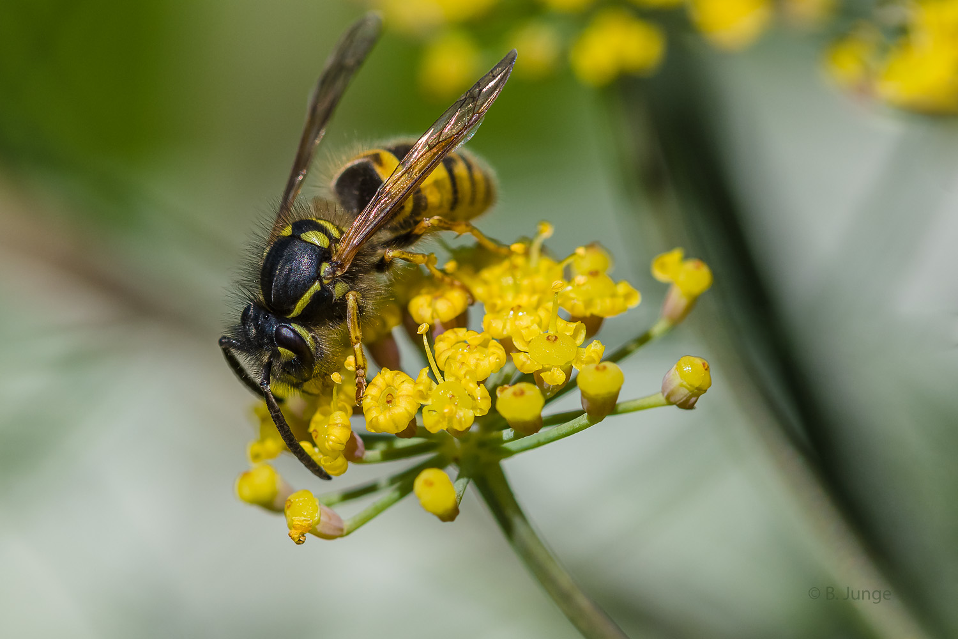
> Pick the nearer of the surface at (919, 372) and the yellow floret at (469, 354).
the yellow floret at (469, 354)
> What's the range from the camera to the wasp in centimetres?
4.5 cm
> Find the distance between the green flower stem at (572, 425) and the camera. Give it in centimetres.
4.0 cm
> camera to the surface at (584, 264) distance pls
Give it in centimetres.
4.5 cm
> Where along the depth axis is the yellow flower cluster at (465, 379), counting from the camera in centimetres?
4.2 cm
> What's the as-the-crow-flies distance from the wasp at (354, 239) to the yellow flower cluster at (465, 379) in centimetres?
0.7 cm
> The surface at (730, 6) — depth in centimetres?
5.7 cm
